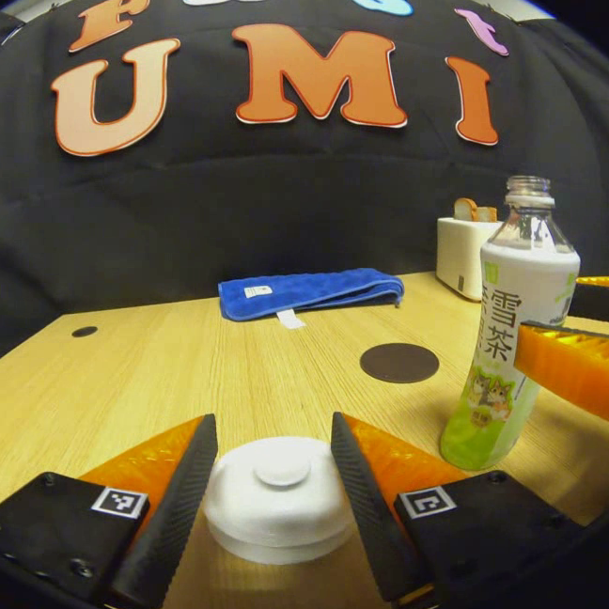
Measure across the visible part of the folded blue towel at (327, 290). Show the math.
True size ≈ 36.0 cm
Edges: (220, 302), (401, 282)
Size in pixels = sqrt((401 - 220)^2 + (302 - 282)^2) = 182 px
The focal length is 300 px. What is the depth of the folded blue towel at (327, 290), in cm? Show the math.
Distance from the camera = focal length * true size / size in pixels = 300 * 36.0 / 182 = 59.3 cm
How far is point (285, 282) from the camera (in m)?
0.637
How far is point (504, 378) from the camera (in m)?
0.128
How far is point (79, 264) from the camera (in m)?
0.595
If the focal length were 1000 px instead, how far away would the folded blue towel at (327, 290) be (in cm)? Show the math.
Distance from the camera = focal length * true size / size in pixels = 1000 * 36.0 / 182 = 197.8 cm
